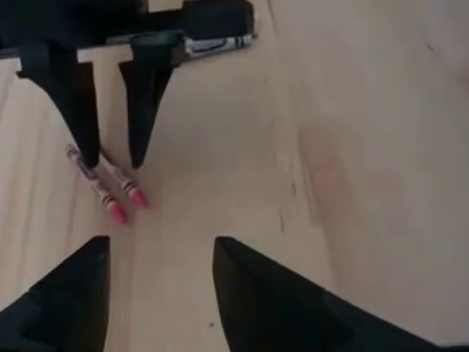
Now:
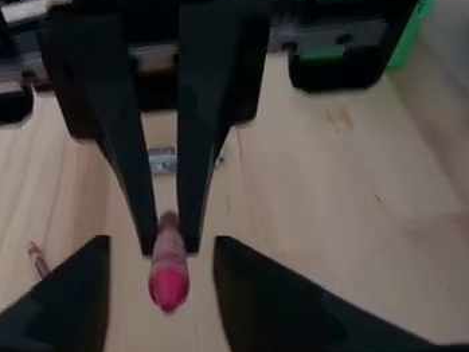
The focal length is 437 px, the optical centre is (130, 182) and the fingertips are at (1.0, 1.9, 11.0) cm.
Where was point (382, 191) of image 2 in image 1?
[434, 40]
